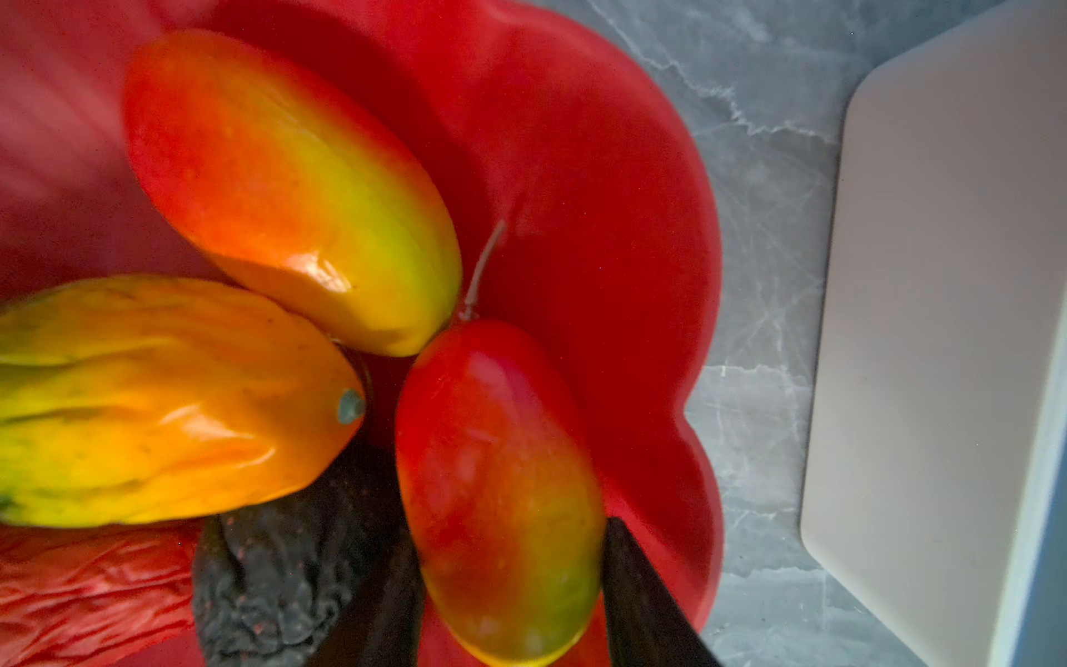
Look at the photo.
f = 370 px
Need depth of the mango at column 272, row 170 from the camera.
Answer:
7.2 cm
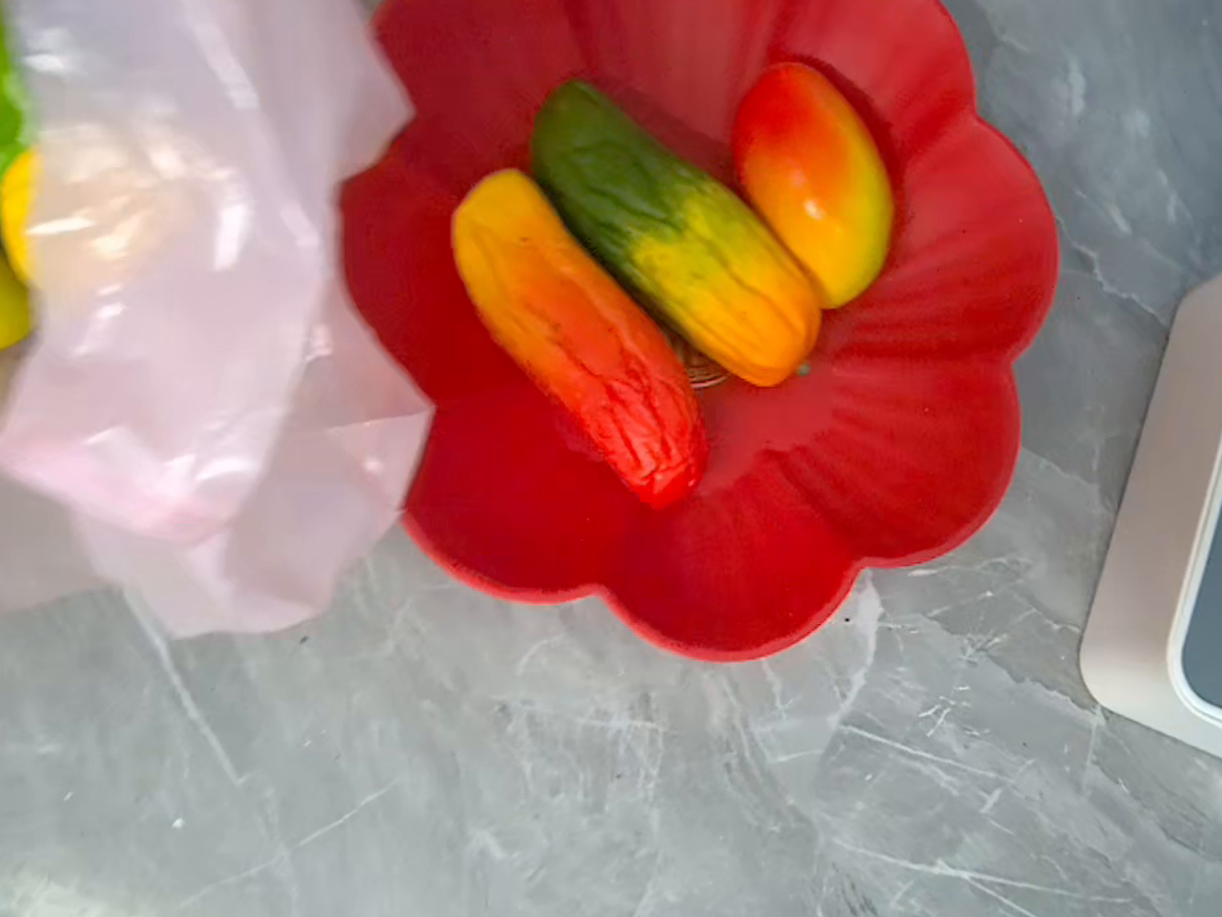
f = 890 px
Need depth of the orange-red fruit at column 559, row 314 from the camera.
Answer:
29.5 cm
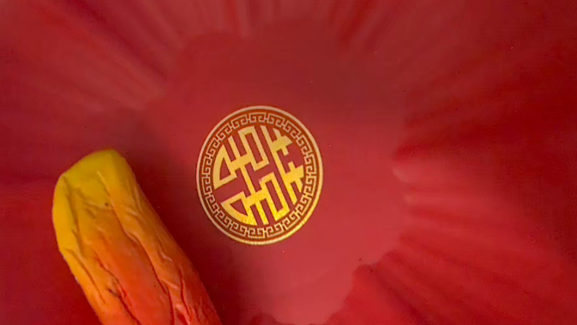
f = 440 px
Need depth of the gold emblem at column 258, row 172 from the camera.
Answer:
20.5 cm
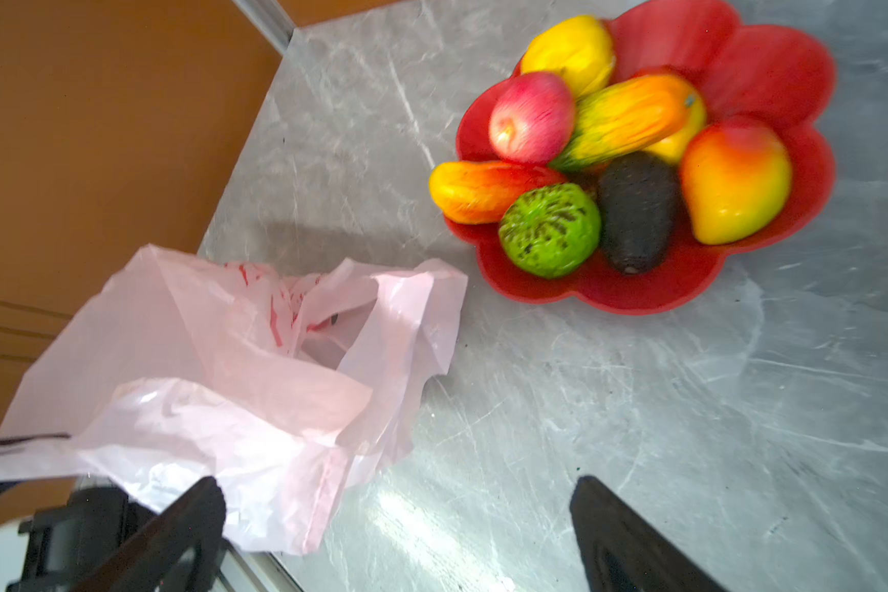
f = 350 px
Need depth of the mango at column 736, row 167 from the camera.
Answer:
20.8 cm
